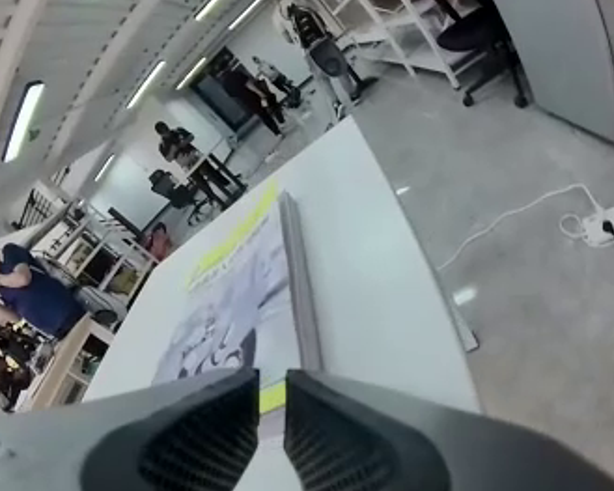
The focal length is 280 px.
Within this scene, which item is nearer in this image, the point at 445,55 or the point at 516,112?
the point at 516,112

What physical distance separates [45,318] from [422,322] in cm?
206.5

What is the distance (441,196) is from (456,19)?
1.214 metres

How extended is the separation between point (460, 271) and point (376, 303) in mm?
1035

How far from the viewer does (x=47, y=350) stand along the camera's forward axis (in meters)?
1.159

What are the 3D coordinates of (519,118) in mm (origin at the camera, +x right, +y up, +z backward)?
(1146, 650, -1244)

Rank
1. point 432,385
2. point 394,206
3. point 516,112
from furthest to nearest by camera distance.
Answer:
point 516,112
point 394,206
point 432,385

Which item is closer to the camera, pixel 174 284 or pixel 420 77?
pixel 174 284

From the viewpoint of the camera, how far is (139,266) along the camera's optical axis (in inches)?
171.93

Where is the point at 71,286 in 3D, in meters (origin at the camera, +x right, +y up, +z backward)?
(-1.573, -0.300, -1.511)

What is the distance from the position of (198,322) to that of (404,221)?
216mm

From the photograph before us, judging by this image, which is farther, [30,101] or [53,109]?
[53,109]

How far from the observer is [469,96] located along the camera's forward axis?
61.30 inches

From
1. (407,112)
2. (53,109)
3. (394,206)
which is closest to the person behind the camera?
(394,206)

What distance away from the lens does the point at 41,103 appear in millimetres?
2524

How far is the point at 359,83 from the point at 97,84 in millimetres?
3867

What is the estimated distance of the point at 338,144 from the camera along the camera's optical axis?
1.266 ft

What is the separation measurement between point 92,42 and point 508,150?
448.5 cm

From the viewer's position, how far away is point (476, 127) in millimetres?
1452

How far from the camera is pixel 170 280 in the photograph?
1.667ft

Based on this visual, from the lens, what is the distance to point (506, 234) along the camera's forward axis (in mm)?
978

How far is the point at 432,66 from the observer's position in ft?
6.425

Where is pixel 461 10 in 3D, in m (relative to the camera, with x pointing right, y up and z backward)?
(1.185, 1.684, -1.562)
